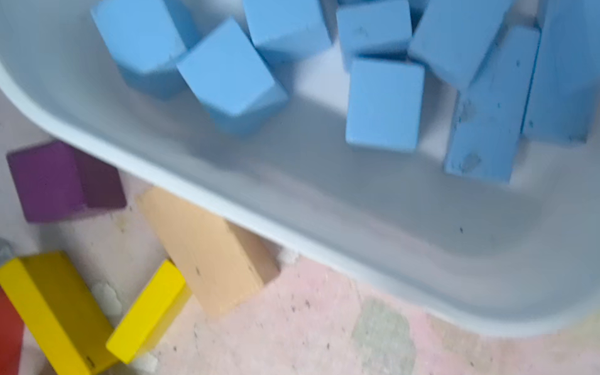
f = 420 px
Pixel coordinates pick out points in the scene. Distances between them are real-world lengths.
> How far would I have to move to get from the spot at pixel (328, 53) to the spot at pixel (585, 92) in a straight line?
about 11.6cm
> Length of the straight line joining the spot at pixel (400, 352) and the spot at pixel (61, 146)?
about 17.6cm
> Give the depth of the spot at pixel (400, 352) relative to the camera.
about 20.2cm
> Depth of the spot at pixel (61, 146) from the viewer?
about 20.2cm
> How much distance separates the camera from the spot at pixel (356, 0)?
about 19.6cm
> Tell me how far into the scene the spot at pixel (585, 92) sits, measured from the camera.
about 17.4cm
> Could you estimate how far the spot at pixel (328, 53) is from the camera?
about 21.1cm
